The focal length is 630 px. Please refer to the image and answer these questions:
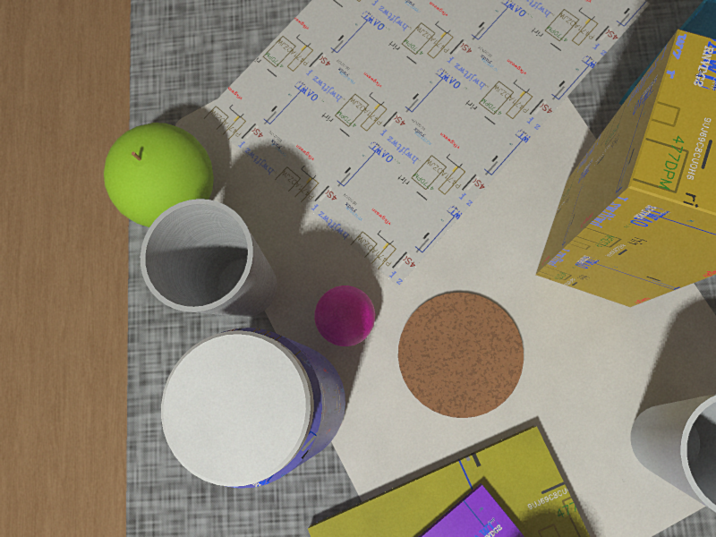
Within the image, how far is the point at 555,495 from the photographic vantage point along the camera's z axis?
420 millimetres

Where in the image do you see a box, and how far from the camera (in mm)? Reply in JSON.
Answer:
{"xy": [645, 187], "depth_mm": 262}

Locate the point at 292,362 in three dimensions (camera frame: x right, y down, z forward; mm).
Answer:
(-33, 48, 319)

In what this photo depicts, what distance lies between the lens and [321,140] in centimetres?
49.5

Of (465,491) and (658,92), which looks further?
(465,491)

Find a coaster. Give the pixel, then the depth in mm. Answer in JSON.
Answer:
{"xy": [460, 355], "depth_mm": 451}

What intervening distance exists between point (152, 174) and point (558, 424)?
327 mm

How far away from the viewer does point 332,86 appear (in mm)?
503

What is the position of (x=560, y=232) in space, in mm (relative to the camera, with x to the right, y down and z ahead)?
(131, -23, 409)

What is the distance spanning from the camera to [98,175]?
1.429 metres

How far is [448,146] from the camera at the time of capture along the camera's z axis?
1.592 ft

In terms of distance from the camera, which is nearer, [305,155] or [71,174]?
[305,155]

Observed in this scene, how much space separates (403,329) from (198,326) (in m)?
0.154

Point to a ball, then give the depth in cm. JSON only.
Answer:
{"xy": [345, 316], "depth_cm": 42.4}

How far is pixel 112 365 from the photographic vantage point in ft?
4.407

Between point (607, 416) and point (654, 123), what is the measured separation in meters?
0.242

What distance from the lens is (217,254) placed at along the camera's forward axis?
0.453 meters

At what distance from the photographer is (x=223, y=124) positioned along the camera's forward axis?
50.5cm

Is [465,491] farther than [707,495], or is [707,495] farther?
[465,491]

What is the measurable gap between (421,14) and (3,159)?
1287 millimetres
